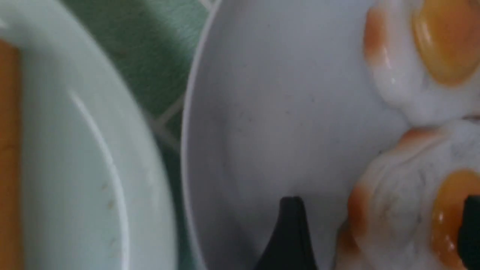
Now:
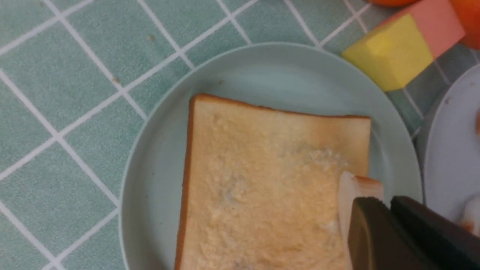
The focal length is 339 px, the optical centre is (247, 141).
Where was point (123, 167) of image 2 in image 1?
out of view
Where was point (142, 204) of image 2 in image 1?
out of view
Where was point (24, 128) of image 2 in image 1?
out of view
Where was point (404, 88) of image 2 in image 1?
out of view
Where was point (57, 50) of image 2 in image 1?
out of view
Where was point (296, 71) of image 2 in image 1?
out of view
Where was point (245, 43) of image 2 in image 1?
out of view
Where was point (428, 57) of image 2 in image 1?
out of view
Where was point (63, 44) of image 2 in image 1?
out of view
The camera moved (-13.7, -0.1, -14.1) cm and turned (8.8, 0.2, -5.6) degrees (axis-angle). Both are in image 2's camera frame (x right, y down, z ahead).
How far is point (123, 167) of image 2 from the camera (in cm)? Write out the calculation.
Same point in image 1: out of view, so can't triangulate
Estimated depth ≈ 19.1 cm
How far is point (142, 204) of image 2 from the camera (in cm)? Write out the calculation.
Same point in image 1: out of view, so can't triangulate
Estimated depth ≈ 18.1 cm
